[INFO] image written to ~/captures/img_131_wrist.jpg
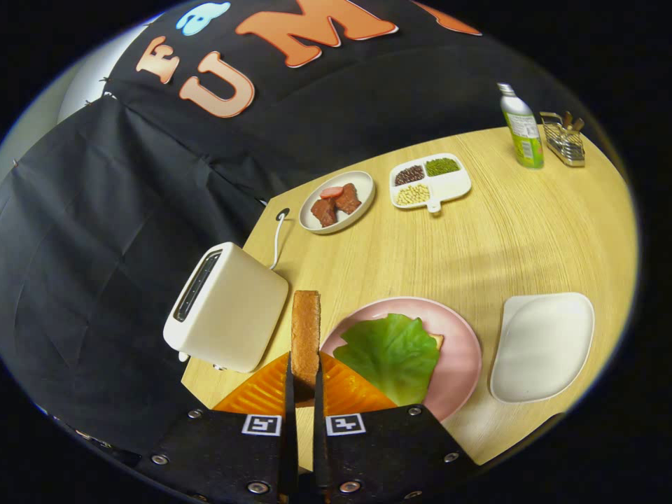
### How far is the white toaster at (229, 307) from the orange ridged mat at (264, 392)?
9.9 inches.

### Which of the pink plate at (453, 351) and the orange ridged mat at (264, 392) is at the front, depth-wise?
The orange ridged mat.

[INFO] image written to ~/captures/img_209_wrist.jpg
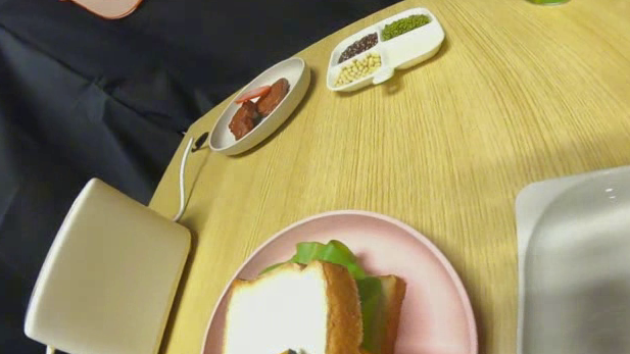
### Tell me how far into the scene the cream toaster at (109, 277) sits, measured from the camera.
11.2 inches.

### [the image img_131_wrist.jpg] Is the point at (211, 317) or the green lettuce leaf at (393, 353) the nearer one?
The green lettuce leaf at (393, 353).

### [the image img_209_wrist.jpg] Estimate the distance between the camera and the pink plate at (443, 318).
5.8 inches.

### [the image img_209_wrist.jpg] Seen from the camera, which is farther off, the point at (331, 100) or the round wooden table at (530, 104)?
The point at (331, 100).

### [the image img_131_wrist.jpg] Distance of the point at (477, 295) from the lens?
9.4 inches.

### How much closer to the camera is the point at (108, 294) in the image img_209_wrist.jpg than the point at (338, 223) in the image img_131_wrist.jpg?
6.4 inches.

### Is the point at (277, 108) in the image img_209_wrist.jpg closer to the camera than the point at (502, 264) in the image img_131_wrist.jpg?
No.

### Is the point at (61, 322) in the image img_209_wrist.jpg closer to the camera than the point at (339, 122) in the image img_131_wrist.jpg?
Yes.

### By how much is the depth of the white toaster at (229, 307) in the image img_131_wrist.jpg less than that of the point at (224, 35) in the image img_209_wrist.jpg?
17.9 inches.

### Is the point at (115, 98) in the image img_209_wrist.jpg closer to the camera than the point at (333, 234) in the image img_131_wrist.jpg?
No.

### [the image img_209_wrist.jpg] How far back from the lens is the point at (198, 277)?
13.7 inches.

